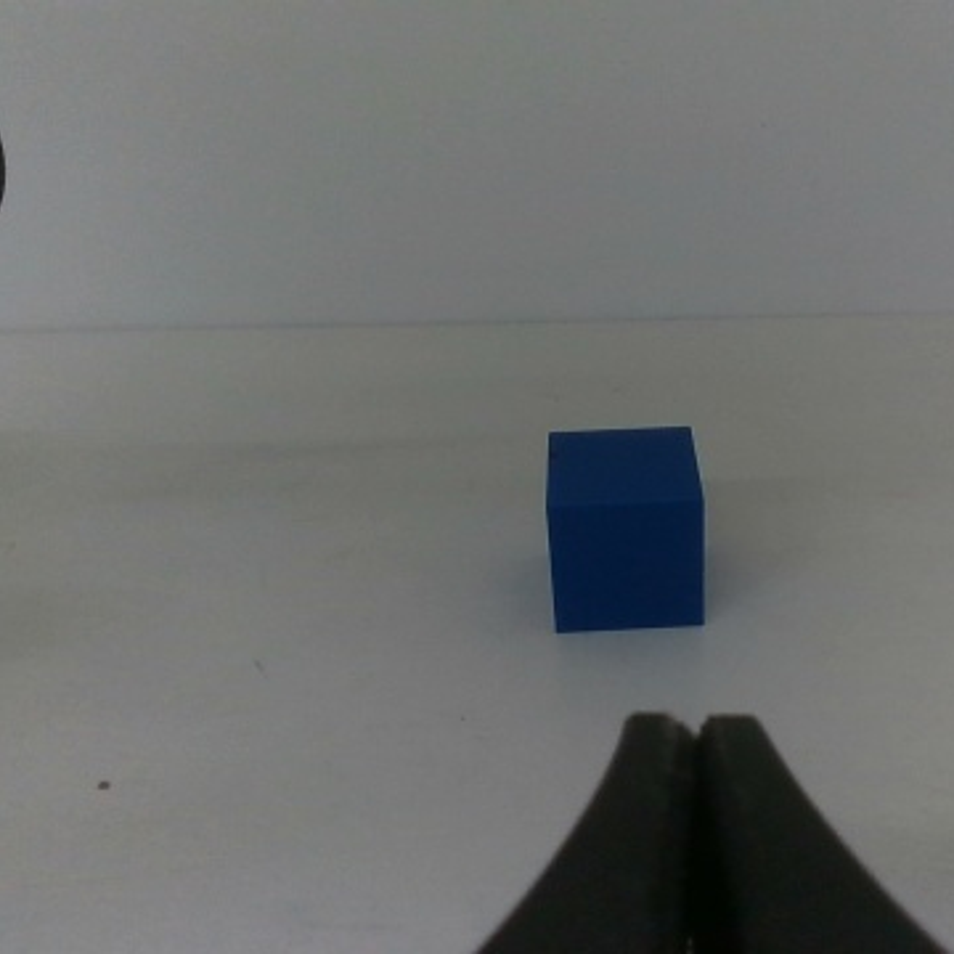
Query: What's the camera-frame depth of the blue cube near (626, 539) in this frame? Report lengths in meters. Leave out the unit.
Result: 0.385
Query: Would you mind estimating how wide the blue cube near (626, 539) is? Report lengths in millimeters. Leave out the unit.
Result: 49
